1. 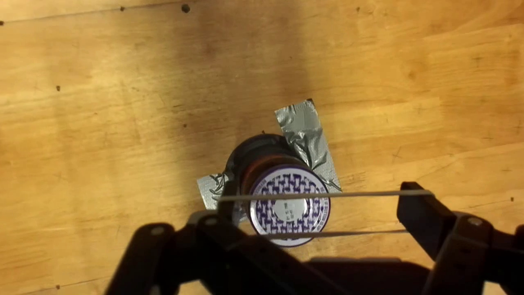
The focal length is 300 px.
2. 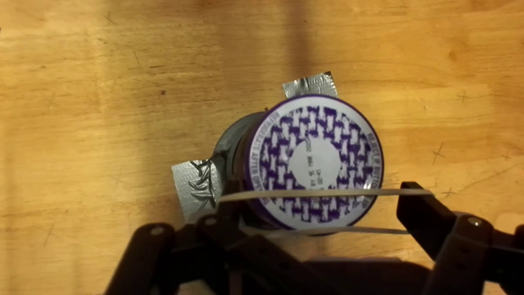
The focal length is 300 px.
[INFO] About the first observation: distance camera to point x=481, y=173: 39.7 centimetres
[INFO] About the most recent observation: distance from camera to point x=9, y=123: 24.3 centimetres
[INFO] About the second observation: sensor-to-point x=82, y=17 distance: 25.8 centimetres
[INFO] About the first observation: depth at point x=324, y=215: 23.5 centimetres
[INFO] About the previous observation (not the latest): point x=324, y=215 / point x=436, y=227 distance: 11.3 centimetres
